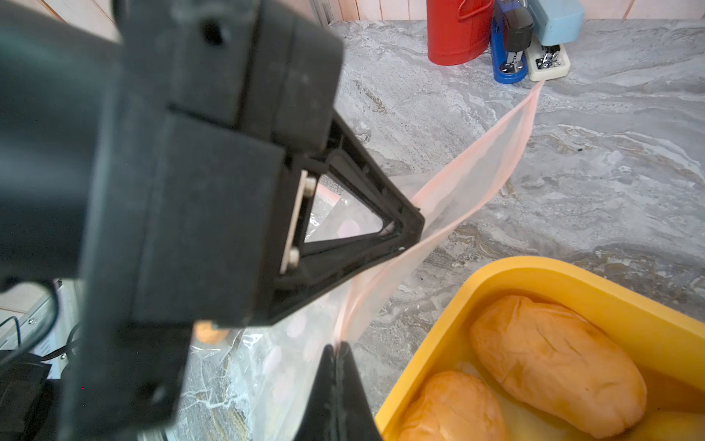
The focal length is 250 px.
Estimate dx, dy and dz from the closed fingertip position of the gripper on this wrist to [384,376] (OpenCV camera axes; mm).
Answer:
(42, 85, 130)

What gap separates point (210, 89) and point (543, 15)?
41.5 cm

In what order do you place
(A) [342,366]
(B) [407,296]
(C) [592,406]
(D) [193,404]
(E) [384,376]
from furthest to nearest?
1. (D) [193,404]
2. (B) [407,296]
3. (E) [384,376]
4. (C) [592,406]
5. (A) [342,366]

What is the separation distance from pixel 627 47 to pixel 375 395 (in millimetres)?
477

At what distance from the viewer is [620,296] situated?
143 mm

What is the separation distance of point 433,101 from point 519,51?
4.36 inches

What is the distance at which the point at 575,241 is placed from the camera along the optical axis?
0.225 m

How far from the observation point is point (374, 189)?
9.3 cm

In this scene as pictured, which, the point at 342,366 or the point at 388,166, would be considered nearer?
the point at 342,366

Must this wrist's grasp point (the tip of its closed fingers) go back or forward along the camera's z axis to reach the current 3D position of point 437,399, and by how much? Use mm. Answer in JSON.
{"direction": "forward", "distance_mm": 67}

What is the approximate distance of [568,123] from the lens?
0.921ft

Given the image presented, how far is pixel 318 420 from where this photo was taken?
61 mm

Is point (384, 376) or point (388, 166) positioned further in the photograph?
point (388, 166)

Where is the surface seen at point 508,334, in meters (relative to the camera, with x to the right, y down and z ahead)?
(0.116, 0.074, 0.166)

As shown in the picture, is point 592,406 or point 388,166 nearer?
point 592,406

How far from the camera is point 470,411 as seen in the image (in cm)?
15.4

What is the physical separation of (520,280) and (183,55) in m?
0.217

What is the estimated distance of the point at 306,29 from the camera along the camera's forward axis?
0.175ft

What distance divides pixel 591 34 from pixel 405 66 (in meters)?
0.245

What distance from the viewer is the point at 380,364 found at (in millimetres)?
231

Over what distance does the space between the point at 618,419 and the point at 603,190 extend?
0.192m

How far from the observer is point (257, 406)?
25.2 cm

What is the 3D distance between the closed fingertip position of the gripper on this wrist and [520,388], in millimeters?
147

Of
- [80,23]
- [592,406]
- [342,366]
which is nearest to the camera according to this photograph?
[342,366]

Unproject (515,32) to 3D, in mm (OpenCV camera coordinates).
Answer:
(217, -211, 301)

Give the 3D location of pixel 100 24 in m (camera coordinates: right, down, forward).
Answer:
(-0.382, -0.290, 0.395)

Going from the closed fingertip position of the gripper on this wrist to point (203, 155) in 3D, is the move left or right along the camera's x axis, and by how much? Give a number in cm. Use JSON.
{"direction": "left", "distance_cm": 2.7}
